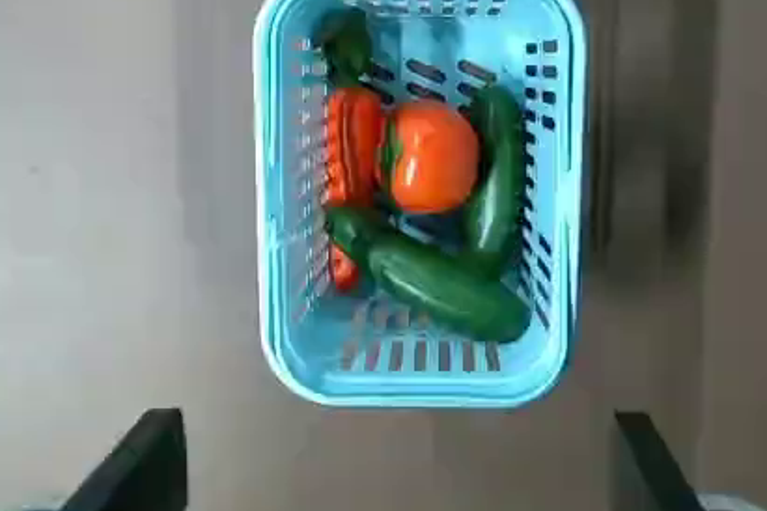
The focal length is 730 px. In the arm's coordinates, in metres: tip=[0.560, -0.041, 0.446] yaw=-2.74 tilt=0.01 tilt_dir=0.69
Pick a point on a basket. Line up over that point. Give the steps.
Basket: at (454, 27)
Spot straight below the gripper: (435, 183)
Offset right in the picture ≈ 0.014 m
Offset up in the picture ≈ 0.113 m
Picture right, in the arm's axes = (cos(yaw), sin(yaw)) = (cos(-2.74), sin(-2.74)) = (-0.920, -0.391)
Picture up, in the arm's axes = (-sin(yaw), cos(yaw)) = (0.391, -0.920)
Move = offset right × picture right + offset up × picture up = 0.014 × (-0.920, -0.391) + 0.113 × (0.391, -0.920) = (0.031, -0.109) m
New position = tip + move = (0.560, -0.041) + (0.031, -0.109) = (0.591, -0.150) m
Distance to move = √(0.031² + (-0.109)²) = 0.113 m
Lined up already (within 0.02 m)? 0.113 ≥ 0.02, so no
